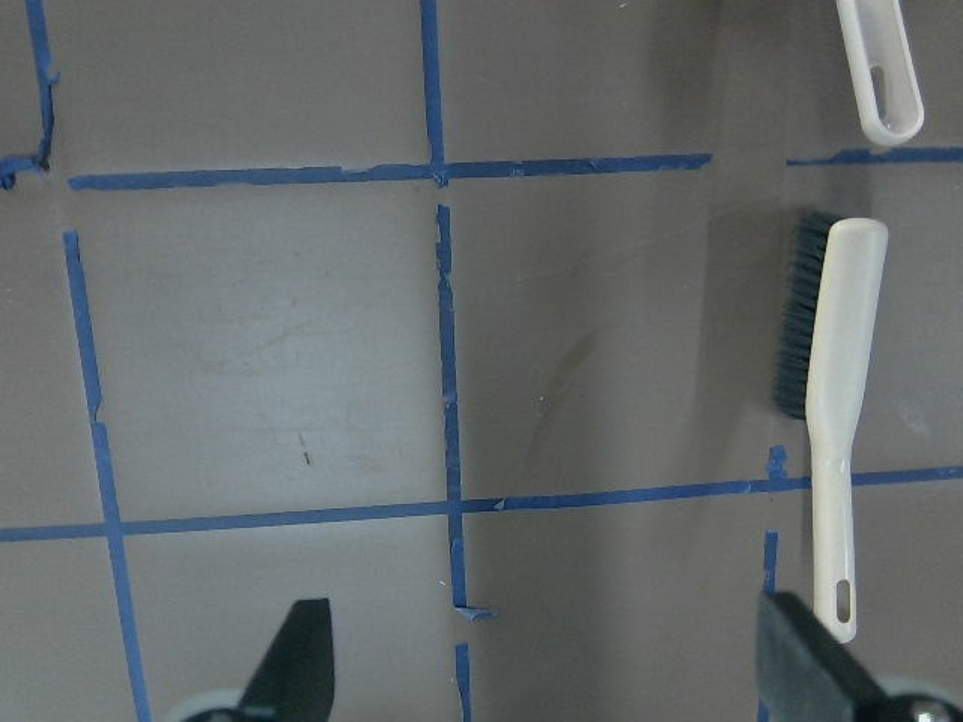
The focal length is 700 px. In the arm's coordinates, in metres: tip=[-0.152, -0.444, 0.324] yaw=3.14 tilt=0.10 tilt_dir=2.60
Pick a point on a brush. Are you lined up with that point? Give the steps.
Brush: at (840, 254)
Spot straight below the gripper: (467, 369)
Error right in the image ≈ 0.235 m
Error up in the image ≈ 0.074 m
Image right, in the arm's axes = (cos(yaw), sin(yaw)) = (cos(3.14), sin(3.14)) = (-1.000, 0.002)
Image up, in the arm's axes = (-sin(yaw), cos(yaw)) = (-0.002, -1.000)
Move = error right * image right + error up * image up = 0.235 * (-1.000, 0.002) + 0.074 * (-0.002, -1.000) = (-0.235, -0.074) m
New position = tip + move = (-0.152, -0.444) + (-0.235, -0.074) = (-0.387, -0.518) m
Length of the move = sqrt((-0.235)^2 + (-0.074)^2) = 0.246 m
Lined up (within 0.02 m)? 0.246 >= 0.02, so no
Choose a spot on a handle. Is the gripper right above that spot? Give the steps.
Handle: at (874, 30)
Spot straight below the gripper: (467, 369)
Error right in the image ≈ 0.230 m
Error up in the image ≈ 0.199 m
Image right, in the arm's axes = (cos(yaw), sin(yaw)) = (cos(3.14), sin(3.14)) = (-1.000, 0.002)
Image up, in the arm's axes = (-sin(yaw), cos(yaw)) = (-0.002, -1.000)
Move = error right * image right + error up * image up = 0.230 * (-1.000, 0.002) + 0.199 * (-0.002, -1.000) = (-0.230, -0.199) m
New position = tip + move = (-0.152, -0.444) + (-0.230, -0.199) = (-0.382, -0.643) m
Length of the move = sqrt((-0.230)^2 + (-0.199)^2) = 0.304 m
Lined up (within 0.02 m)? 0.304 >= 0.02, so no
